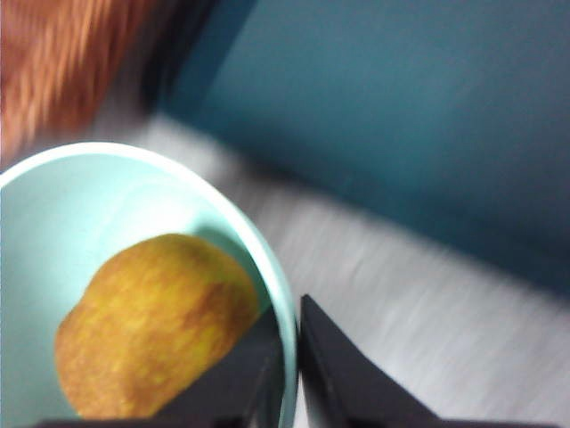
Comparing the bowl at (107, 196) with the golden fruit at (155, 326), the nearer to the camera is the golden fruit.
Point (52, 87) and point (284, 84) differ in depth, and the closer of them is point (52, 87).
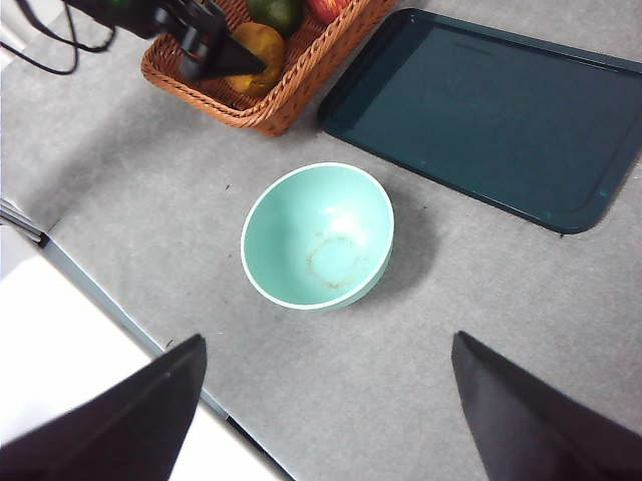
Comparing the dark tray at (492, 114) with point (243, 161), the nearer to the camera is the dark tray at (492, 114).
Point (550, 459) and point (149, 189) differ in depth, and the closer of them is point (550, 459).
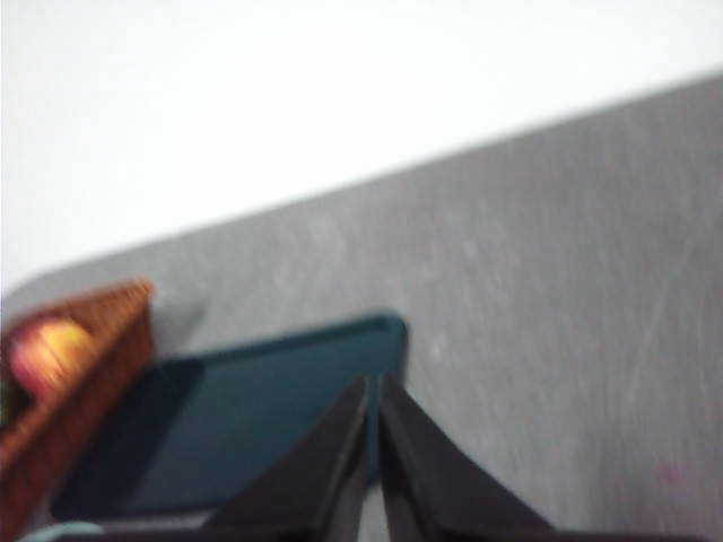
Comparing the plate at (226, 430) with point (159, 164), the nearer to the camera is the plate at (226, 430).
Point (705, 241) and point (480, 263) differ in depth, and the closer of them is point (705, 241).
